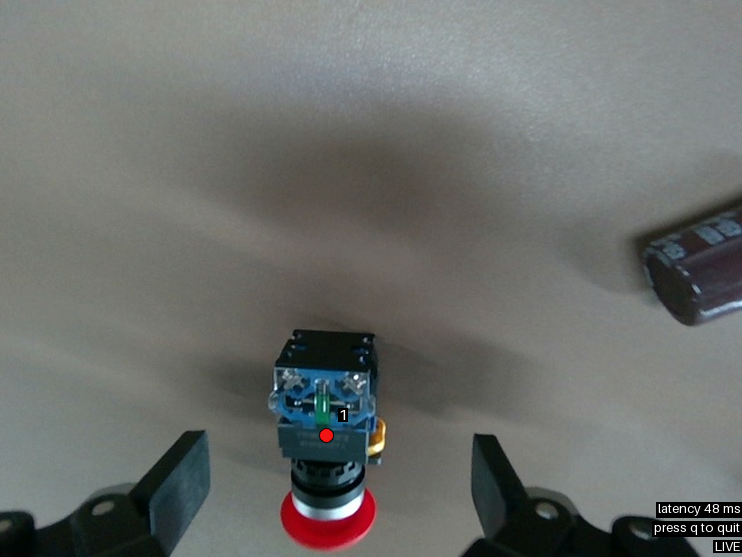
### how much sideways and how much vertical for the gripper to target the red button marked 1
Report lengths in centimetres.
left: 0.6cm / up: 0.8cm

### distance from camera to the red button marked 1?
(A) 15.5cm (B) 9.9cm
(A) 15.5cm

